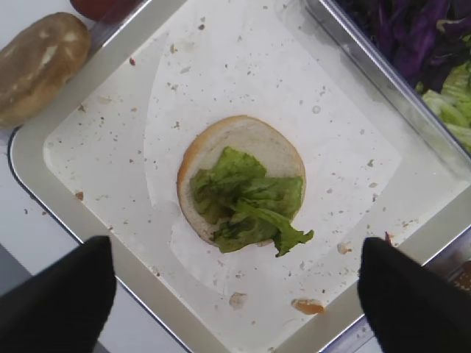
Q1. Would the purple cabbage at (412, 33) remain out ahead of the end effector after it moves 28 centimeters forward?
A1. nope

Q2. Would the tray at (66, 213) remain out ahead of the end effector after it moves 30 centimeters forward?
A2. nope

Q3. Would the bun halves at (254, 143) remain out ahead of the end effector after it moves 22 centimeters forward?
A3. nope

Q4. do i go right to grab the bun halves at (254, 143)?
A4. yep

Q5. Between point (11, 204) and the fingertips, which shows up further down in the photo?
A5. the fingertips

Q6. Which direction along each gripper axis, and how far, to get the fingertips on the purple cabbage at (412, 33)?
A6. right by 115 millimeters, up by 67 millimeters, forward by 151 millimeters

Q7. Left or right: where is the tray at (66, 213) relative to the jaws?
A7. left

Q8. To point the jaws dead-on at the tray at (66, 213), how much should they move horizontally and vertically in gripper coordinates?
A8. left by 117 millimeters, down by 48 millimeters

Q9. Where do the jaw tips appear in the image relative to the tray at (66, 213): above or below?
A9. below

